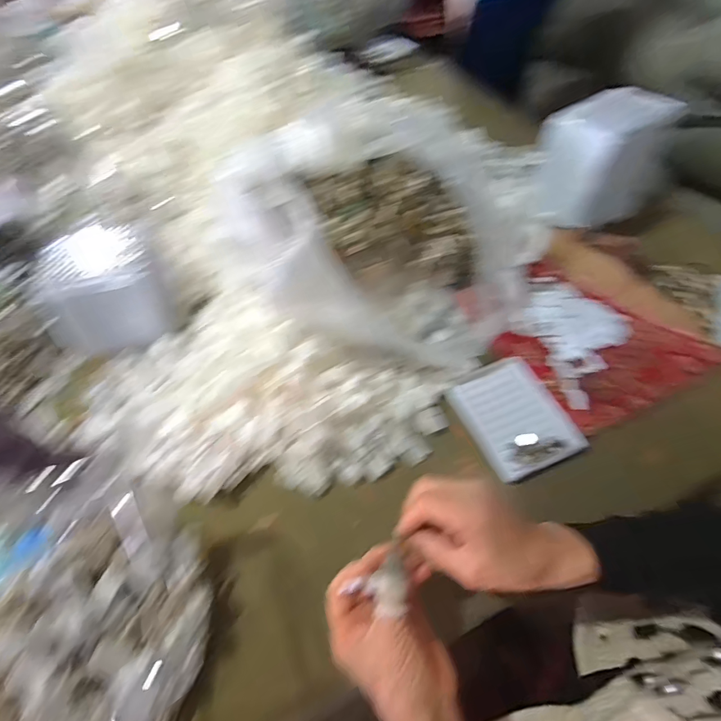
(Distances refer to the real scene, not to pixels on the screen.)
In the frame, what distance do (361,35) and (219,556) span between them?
129.1cm

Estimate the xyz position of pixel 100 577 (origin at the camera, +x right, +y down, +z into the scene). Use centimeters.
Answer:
(-21.7, 18.1, 34.1)

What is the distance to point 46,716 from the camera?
0.29 meters

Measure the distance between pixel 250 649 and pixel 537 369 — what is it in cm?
43.2

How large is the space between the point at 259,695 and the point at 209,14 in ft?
4.92

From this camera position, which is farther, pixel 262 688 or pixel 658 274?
pixel 658 274

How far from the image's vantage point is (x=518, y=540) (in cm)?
30.7

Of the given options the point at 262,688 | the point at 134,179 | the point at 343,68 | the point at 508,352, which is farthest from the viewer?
the point at 343,68

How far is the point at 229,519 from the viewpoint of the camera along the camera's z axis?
0.43m

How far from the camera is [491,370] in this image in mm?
505

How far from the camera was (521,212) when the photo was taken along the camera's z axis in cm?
69.9

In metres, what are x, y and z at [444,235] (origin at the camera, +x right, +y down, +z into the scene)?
(0.109, -0.164, 0.534)

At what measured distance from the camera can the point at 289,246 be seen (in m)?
0.45

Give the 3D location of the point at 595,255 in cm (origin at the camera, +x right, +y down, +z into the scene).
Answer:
(33.8, -15.2, 58.5)

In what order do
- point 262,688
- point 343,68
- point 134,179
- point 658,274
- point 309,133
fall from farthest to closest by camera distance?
point 343,68
point 134,179
point 658,274
point 309,133
point 262,688

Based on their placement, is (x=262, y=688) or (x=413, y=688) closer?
(x=413, y=688)

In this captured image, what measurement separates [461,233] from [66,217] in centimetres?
71.3

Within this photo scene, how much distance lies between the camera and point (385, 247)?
0.50 meters

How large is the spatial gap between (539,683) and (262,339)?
0.47 m

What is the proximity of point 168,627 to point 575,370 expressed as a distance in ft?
1.68

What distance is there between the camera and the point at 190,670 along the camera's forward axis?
35.4 centimetres

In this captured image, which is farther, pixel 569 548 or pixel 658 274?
pixel 658 274

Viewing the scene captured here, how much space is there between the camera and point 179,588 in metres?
0.37
